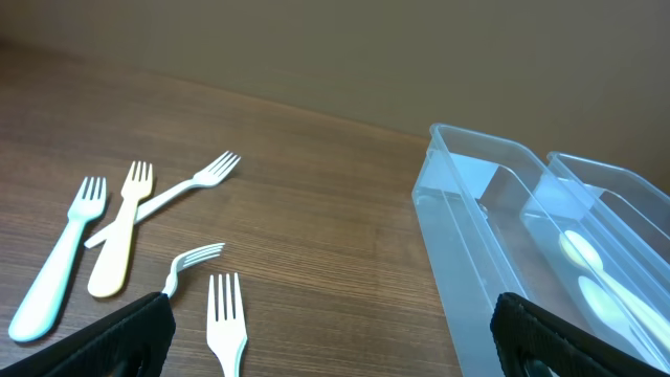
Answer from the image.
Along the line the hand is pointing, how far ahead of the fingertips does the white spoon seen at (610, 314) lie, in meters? About 0.173 meters.
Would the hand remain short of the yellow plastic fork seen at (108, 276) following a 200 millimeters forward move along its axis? Nope.
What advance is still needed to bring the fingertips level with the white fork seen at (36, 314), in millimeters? Around 87 millimeters forward.
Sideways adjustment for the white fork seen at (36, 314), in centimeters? That's 19.1 centimeters to the left.
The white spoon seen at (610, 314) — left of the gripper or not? Nope.
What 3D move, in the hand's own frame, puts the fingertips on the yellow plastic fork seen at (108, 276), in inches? Shift 6.6 inches to the left, 3.8 inches down and 4.9 inches forward.
